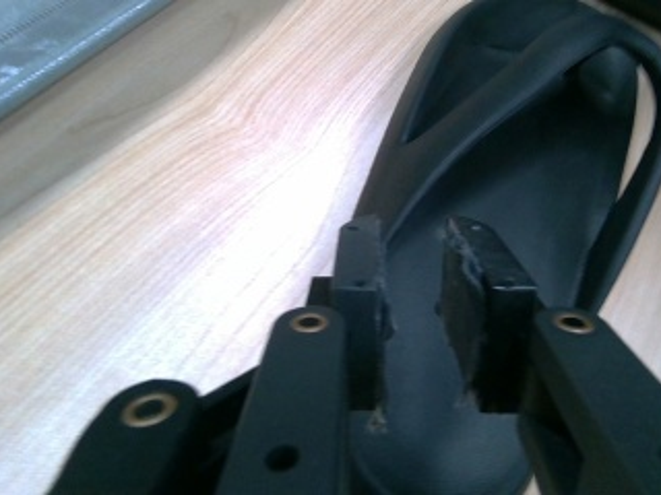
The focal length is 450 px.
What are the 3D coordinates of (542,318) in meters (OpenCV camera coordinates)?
(0.035, 0.012, 0.072)

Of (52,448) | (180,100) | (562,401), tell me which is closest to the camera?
(562,401)

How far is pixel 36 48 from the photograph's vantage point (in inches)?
7.81

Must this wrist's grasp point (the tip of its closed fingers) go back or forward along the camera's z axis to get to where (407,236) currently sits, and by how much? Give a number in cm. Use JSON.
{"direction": "forward", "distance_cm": 6.8}

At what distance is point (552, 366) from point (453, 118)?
0.127m

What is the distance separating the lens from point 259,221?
187mm

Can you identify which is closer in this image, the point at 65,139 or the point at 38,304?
the point at 38,304

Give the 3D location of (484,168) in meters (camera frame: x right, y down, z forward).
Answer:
(0.069, -0.036, 0.195)

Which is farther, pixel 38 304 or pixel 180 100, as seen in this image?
pixel 180 100

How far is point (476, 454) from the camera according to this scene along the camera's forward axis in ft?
0.518

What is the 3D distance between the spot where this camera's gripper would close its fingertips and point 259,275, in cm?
8.2

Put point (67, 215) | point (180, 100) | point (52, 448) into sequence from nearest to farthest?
1. point (52, 448)
2. point (67, 215)
3. point (180, 100)

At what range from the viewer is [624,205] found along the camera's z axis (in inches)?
7.02

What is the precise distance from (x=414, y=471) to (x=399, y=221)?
0.087 m

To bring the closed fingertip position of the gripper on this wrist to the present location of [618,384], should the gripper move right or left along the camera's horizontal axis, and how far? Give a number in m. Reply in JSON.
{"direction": "right", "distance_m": 0.019}

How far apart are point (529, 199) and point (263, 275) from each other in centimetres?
12.0

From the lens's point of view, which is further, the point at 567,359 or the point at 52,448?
the point at 52,448

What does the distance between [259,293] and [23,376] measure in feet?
0.264

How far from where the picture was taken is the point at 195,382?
0.527 ft

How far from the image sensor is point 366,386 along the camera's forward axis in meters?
0.080

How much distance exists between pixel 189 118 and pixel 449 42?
12.8 centimetres

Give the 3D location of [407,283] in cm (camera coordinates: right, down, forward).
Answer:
(3.1, 1.4, 17.4)

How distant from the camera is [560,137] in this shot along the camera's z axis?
20.7 centimetres

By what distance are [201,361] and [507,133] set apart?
0.539ft

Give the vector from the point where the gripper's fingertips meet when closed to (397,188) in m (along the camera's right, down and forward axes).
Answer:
(0.005, -0.028, 0.052)

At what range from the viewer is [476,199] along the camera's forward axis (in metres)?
0.192

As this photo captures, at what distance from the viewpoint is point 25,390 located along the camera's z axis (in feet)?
0.503
